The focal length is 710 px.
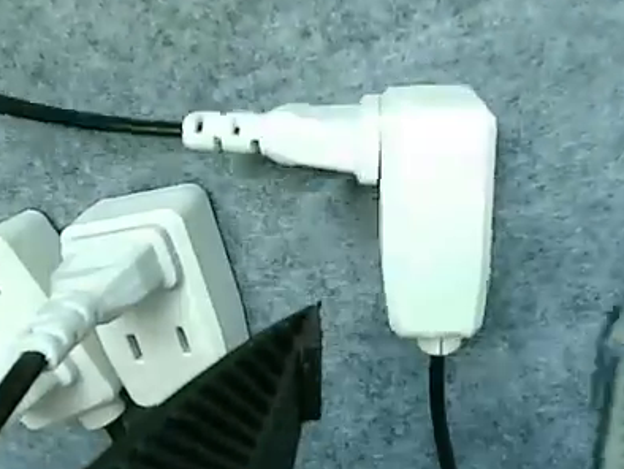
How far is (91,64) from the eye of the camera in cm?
16.3

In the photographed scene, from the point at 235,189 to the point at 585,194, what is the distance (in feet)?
0.262

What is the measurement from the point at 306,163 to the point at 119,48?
0.054 metres

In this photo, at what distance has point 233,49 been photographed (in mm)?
157

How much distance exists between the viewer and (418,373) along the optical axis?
7.10 inches

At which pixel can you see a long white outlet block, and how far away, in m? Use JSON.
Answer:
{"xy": [436, 208], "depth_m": 0.134}

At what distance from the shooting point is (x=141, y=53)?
160 millimetres

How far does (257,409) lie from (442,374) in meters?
0.083

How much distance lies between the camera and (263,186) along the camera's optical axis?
16.8cm

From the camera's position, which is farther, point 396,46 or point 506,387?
point 506,387

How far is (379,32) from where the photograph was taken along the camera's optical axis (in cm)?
15.0

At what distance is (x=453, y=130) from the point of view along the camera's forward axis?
12.7cm

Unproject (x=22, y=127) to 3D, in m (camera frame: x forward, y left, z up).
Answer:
(0.173, 0.067, 0.025)

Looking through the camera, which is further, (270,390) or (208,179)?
(208,179)

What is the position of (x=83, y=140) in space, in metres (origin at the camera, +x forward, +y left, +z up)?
(0.171, 0.053, 0.022)

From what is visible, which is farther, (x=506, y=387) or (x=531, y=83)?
(x=506, y=387)

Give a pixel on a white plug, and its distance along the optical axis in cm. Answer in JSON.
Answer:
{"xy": [287, 137], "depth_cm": 13.9}

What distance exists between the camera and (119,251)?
0.482ft

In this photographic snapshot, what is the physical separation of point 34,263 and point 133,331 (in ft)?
0.088
